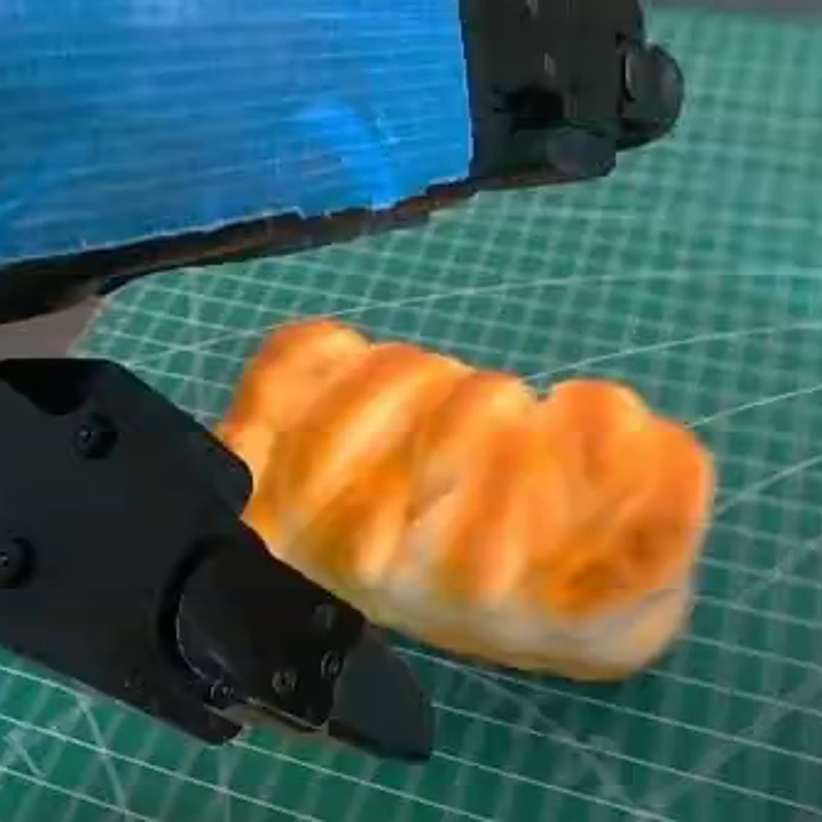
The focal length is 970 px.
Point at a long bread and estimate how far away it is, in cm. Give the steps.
Location: (467, 528)
Edge pixels: (426, 645), (485, 371)
Apparent size = sqrt((485 - 426)^2 + (645 - 371)^2) = 280 px
Actual size: about 5.9 cm
Depth = focal length * actual size / apparent size = 970 * 5.9 / 280 = 20.4 cm
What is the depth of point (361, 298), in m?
0.28
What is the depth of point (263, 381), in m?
0.22
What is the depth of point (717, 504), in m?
0.23
